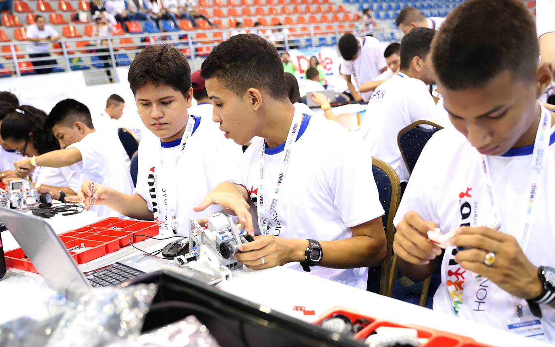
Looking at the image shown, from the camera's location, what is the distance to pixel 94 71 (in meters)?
9.56

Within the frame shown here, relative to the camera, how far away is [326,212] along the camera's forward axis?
1777 mm

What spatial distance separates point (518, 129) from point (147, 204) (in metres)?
1.92

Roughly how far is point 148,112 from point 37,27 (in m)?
8.93

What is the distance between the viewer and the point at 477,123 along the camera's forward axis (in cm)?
109

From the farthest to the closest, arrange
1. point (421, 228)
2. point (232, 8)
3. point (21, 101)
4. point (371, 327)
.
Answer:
1. point (232, 8)
2. point (21, 101)
3. point (421, 228)
4. point (371, 327)

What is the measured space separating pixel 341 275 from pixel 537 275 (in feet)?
2.69

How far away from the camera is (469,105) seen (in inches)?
42.1

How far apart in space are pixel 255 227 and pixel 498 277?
1.13 meters

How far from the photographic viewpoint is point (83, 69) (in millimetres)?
9602

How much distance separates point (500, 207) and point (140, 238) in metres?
1.33

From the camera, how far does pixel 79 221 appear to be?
2.44 meters

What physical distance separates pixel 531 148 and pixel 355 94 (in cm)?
641

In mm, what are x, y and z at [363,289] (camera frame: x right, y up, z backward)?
(347, -467, -1837)

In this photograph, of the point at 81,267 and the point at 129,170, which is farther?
the point at 129,170

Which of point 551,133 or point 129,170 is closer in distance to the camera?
point 551,133

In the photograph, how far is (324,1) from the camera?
16.6m

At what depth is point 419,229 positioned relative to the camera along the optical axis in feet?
3.69

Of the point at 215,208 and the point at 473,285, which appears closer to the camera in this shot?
the point at 473,285

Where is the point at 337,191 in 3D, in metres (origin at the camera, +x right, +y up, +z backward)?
(0.22, -0.07, -1.70)

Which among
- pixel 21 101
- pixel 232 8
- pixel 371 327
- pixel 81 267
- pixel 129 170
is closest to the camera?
pixel 371 327

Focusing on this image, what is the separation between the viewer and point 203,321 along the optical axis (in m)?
0.83

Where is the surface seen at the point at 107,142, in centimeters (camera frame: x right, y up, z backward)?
(-122, 22, -327)
